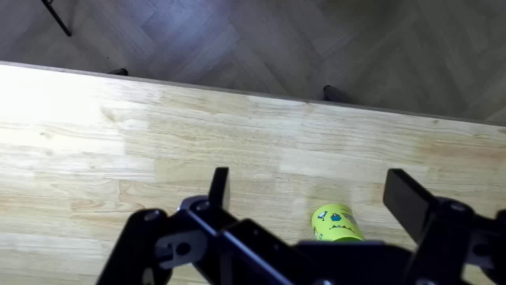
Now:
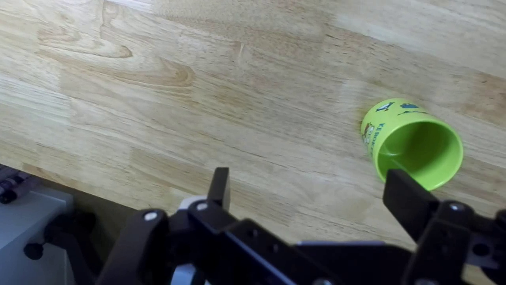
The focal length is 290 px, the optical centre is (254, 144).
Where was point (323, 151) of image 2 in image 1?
[290, 241]
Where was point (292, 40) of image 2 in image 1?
[255, 183]
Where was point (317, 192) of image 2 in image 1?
hidden
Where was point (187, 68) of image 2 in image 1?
hidden
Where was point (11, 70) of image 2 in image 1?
[51, 231]
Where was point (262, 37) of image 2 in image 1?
[234, 184]
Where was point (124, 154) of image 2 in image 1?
hidden
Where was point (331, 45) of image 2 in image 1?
[280, 182]
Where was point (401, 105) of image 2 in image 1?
[331, 216]
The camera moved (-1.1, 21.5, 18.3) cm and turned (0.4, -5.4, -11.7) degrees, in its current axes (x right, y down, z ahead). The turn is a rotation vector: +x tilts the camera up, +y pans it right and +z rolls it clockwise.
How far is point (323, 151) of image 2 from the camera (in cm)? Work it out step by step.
Same point in image 1: (290, 241)
Lens distortion: small
With the camera's turn undone = (290, 241) rotated by (-0.4, 5.4, 11.7) degrees = (297, 253)
Shift in y = 253 - 151 = 102 px
Pixels from centre = 253 - 144 = 109 px
Depth = (focal length * move down - pixels from centre * move ahead) / shift = (290 * 21.5 - 109 * 18.3) / 102 = (6235 - 1994.7) / 102 = 4240.3 / 102 = 41.6 cm
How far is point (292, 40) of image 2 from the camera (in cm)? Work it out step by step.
Same point in image 1: (255, 183)
Lens distortion: small
With the camera's turn undone = (255, 183) rotated by (-0.4, 5.4, 11.7) degrees = (274, 187)
Shift in y = 187 - 40 = 147 px
Pixels from centre = 187 - 144 = 43 px
Depth = (focal length * move down - pixels from centre * move ahead) / shift = (290 * 21.5 - 43 * 18.3) / 147 = (6235 - 786.9) / 147 = 5448.1 / 147 = 37.1 cm
